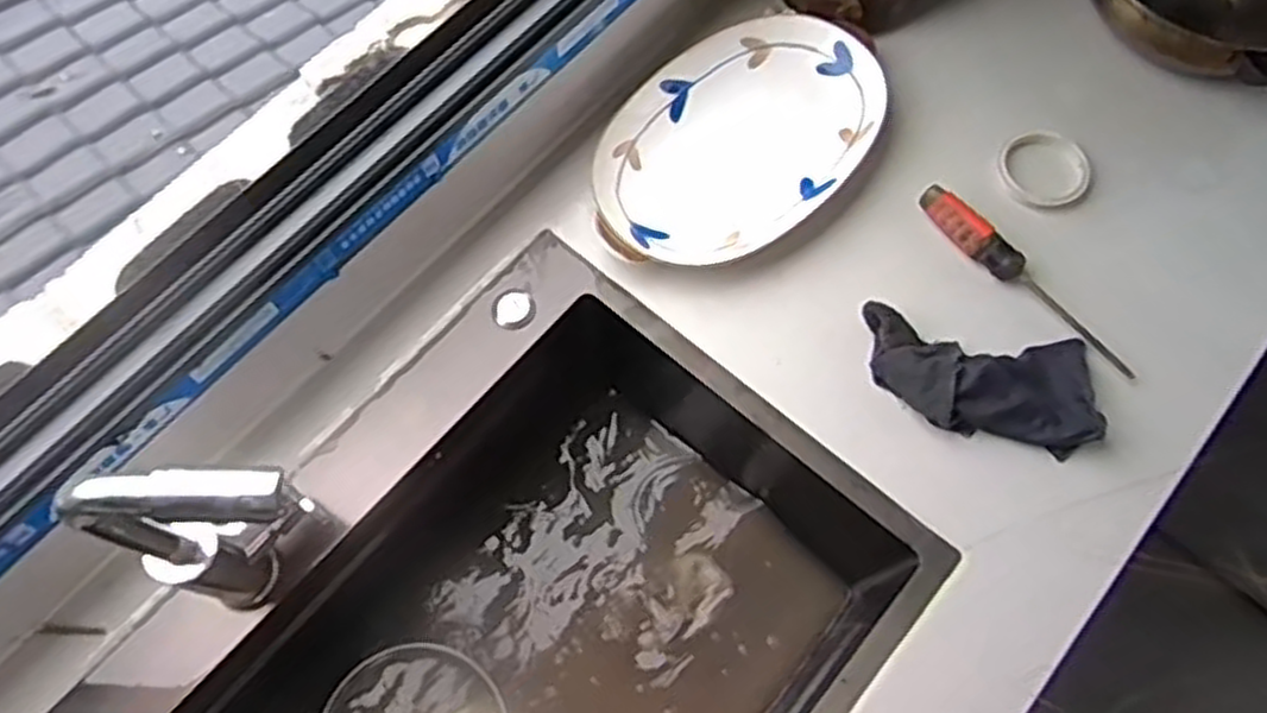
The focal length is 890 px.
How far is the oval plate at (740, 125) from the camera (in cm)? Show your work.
Edge pixels: (605, 240), (872, 50)
Real size parallel to the image plane ≈ 30.3 cm
Size in pixels = √((872 − 605)² + (240 − 50)²) = 328 px
Depth = focal length × real size / size in pixels = 890 × 30.3 / 328 = 82.2 cm
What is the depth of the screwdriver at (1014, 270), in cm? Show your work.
Edge pixels: (924, 190), (1134, 379)
Real size parallel to the image plane ≈ 24.3 cm
Size in pixels = √((1134 − 924)² + (379 − 190)²) = 283 px
Depth = focal length × real size / size in pixels = 890 × 24.3 / 283 = 76.4 cm
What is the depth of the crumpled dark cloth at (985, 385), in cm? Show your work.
Edge pixels: (870, 371), (1105, 416)
Real size parallel to the image plane ≈ 19.7 cm
Size in pixels = √((1105 − 870)² + (416 − 371)²) = 239 px
Depth = focal length × real size / size in pixels = 890 × 19.7 / 239 = 73.4 cm
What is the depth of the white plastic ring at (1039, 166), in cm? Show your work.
Edge pixels: (997, 169), (1092, 169)
Real size parallel to the image plane ≈ 8.7 cm
Size in pixels = 1092 − 997 = 95 px
Depth = focal length × real size / size in pixels = 890 × 8.7 / 95 = 81.5 cm
